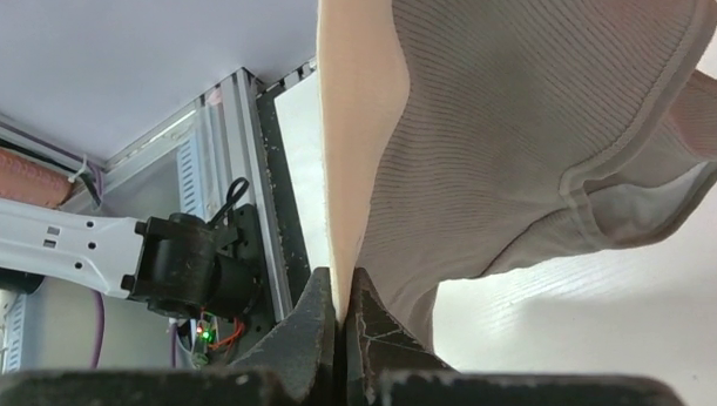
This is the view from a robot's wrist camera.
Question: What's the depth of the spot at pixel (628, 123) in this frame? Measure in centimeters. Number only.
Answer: 19.7

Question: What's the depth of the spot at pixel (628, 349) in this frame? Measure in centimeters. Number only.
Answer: 35.7

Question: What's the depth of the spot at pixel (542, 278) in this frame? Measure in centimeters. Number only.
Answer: 40.2

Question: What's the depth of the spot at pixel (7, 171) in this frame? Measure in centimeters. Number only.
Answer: 67.6

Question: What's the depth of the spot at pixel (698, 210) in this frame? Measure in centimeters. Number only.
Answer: 36.5

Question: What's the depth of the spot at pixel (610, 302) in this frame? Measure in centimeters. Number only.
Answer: 37.3

